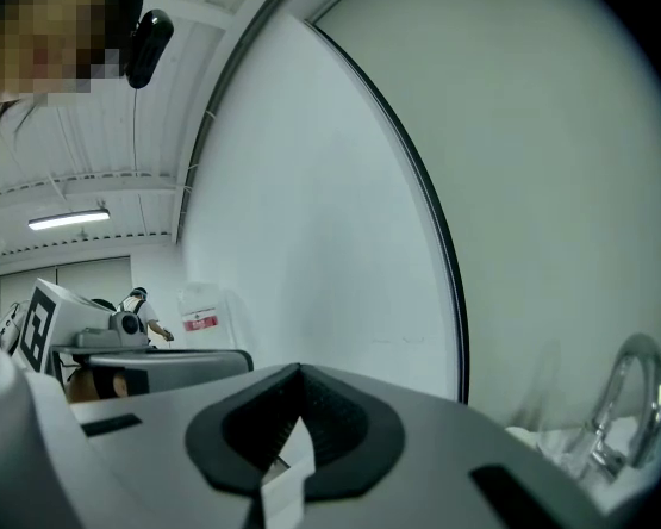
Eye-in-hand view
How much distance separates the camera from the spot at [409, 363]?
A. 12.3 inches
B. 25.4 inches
A. 12.3 inches
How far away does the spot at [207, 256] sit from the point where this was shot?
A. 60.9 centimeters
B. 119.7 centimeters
B. 119.7 centimeters
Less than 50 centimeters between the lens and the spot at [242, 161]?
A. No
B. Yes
A. No
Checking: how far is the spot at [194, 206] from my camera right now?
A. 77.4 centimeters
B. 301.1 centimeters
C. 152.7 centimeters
C. 152.7 centimeters
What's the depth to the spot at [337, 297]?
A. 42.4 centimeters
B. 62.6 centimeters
A. 42.4 centimeters
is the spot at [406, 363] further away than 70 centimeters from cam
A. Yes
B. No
B. No
